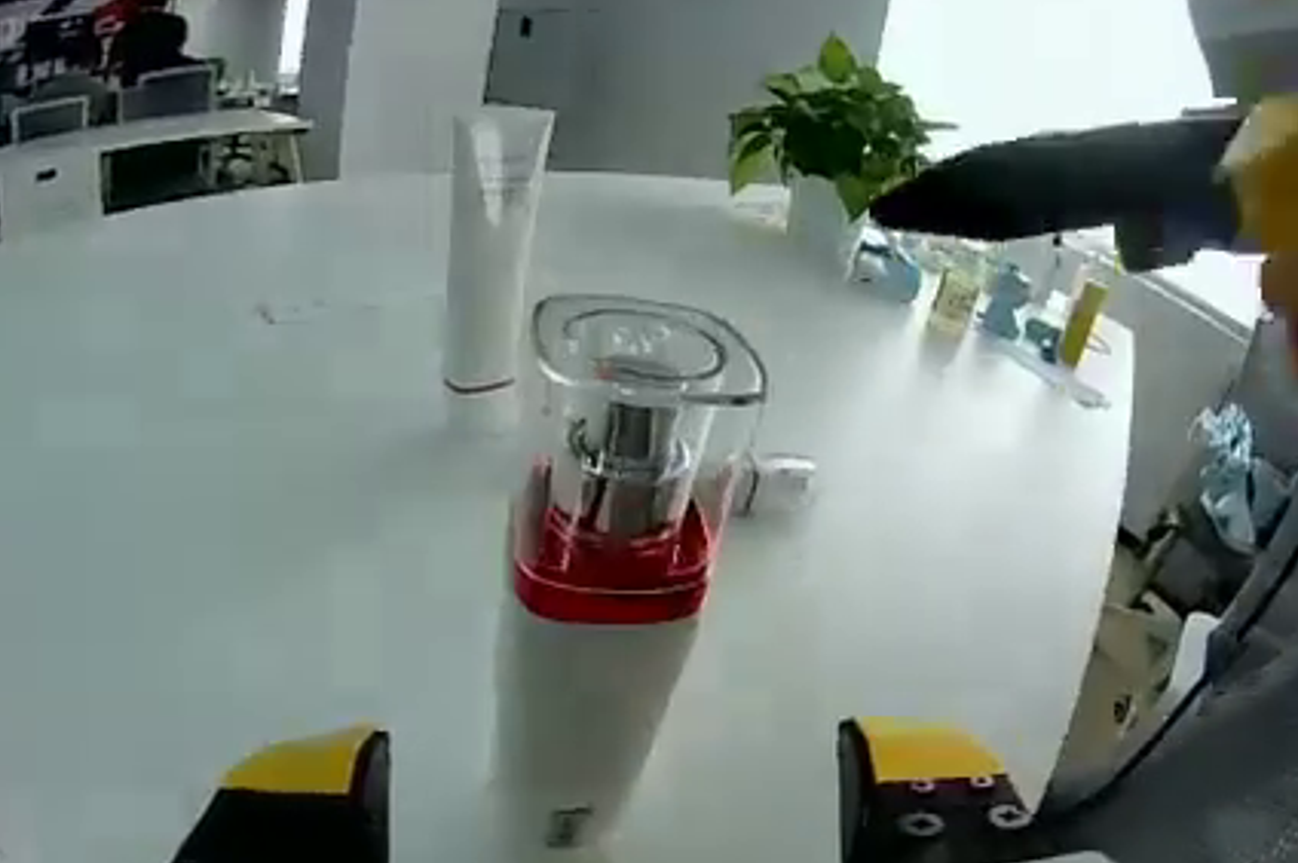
To wedge a folded napkin into the gap between the potted plant and the tall white tube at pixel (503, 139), which side of the potted plant should it go against, from the camera's view: right or left? Answer: left
If the tall white tube should be pushed toward the potted plant, do the fingers go on its left or right side in the camera image? Answer: left
First claim: the tall white tube is closer to the camera than the potted plant. Second claim: the potted plant is closer to the camera than the tall white tube. Which should be accepted, the first claim or the second claim? Answer: the first claim
If a grayscale depth render shows close things white and distant things black, which would be whiter, the tall white tube or the potted plant? Answer: the tall white tube
